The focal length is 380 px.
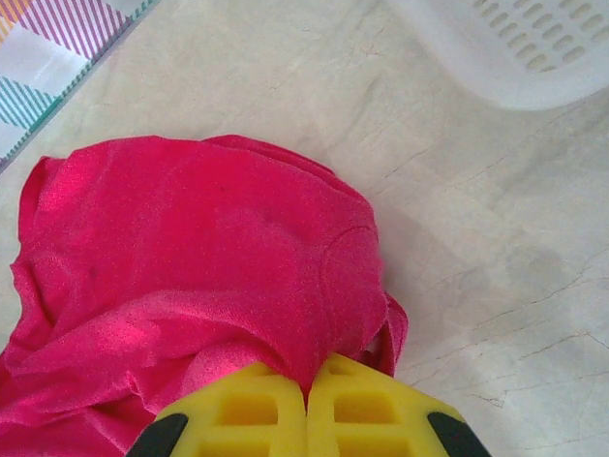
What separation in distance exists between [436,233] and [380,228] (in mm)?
39

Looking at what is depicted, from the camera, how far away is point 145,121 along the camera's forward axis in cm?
42.1

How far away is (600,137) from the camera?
0.216m

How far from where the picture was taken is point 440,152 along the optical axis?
0.851 ft

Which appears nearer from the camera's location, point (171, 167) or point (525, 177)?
point (525, 177)

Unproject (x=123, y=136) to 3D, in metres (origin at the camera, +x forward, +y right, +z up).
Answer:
(0.440, -0.212, 0.108)

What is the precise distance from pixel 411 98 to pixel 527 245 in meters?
0.126

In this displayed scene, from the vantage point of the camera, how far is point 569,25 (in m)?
0.224

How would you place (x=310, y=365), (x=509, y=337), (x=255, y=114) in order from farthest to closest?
(x=255, y=114) → (x=509, y=337) → (x=310, y=365)

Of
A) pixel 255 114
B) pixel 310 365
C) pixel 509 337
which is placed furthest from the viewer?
pixel 255 114

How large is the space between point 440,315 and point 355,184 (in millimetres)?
110

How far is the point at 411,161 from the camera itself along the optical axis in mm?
269

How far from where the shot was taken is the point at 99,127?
467 mm

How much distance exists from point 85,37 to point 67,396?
426 millimetres

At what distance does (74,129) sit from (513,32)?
506mm

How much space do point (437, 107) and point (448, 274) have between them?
4.49 inches

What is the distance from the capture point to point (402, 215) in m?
0.269

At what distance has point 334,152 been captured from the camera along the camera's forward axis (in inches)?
11.81

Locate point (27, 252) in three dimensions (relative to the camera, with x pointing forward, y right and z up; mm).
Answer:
(469, -348, -30)

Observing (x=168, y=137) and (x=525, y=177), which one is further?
(x=168, y=137)

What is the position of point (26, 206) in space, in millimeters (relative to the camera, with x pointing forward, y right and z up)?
(489, -364, 29)

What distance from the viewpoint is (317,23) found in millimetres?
318

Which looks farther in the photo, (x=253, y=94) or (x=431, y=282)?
(x=253, y=94)
